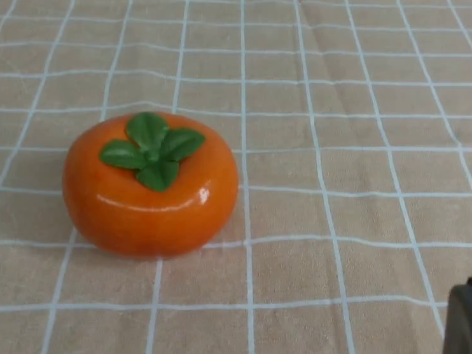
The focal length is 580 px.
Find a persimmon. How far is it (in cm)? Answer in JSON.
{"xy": [151, 169], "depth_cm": 28.0}
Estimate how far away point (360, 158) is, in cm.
37.8
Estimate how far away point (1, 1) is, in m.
0.494
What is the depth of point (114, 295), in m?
0.293
